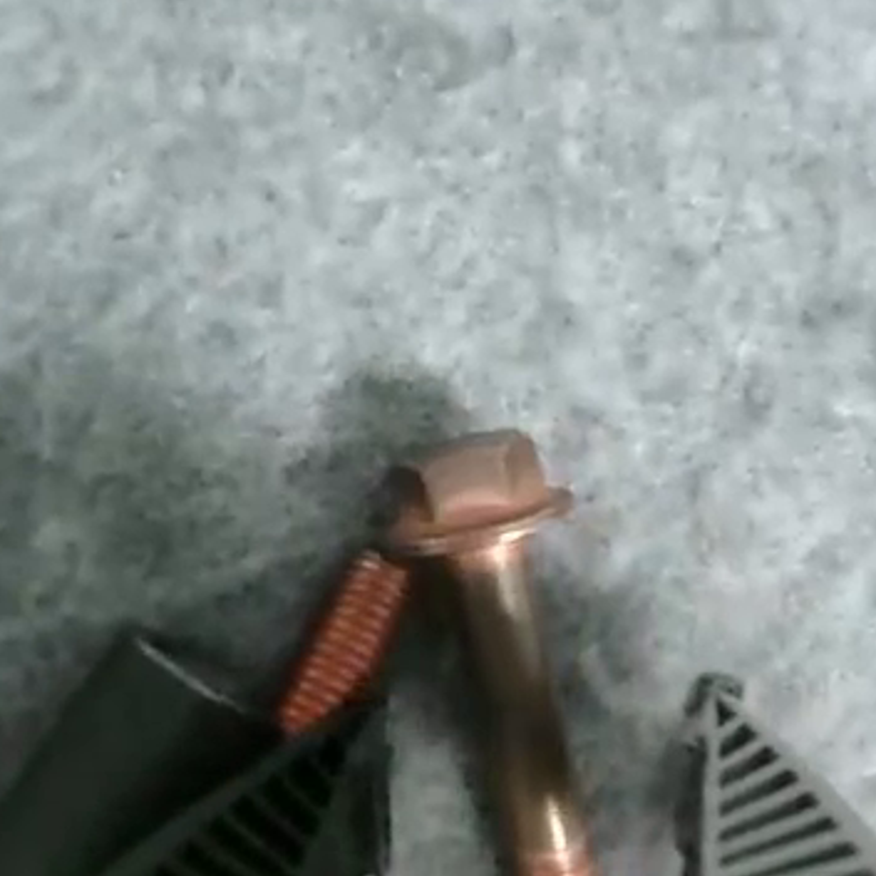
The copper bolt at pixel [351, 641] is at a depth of 11.7 cm.
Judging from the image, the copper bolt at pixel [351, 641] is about 2.0 cm long.
